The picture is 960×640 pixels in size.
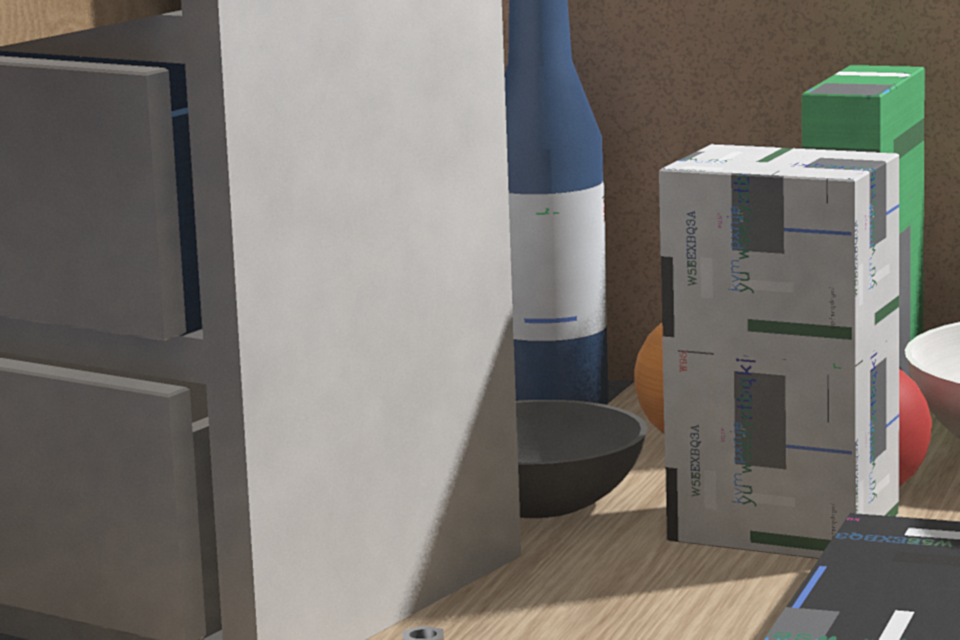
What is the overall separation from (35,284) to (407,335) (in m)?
0.149

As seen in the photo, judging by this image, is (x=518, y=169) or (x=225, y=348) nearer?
(x=225, y=348)

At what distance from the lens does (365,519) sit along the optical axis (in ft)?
3.383

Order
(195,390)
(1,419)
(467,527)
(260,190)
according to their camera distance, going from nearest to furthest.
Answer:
(260,190)
(1,419)
(467,527)
(195,390)

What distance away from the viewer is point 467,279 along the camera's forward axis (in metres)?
1.073

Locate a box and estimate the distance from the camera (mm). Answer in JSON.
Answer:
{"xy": [779, 344], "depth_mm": 1097}

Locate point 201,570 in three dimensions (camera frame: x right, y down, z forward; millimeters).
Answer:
(-105, 94, 991)

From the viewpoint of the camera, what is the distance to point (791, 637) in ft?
3.161

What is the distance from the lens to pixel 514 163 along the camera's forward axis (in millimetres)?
1306

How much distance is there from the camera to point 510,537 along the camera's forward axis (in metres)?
1.121

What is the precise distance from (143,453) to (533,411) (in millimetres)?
300

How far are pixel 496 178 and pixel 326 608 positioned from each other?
19.4 centimetres

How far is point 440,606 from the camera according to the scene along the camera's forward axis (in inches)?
42.30

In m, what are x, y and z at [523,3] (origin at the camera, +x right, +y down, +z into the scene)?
(0.022, -0.156, 1.301)

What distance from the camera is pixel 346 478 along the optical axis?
3.339ft

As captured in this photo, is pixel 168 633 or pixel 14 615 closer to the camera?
pixel 168 633

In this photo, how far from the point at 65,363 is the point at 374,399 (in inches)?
10.59

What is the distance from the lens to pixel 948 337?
128.6 centimetres
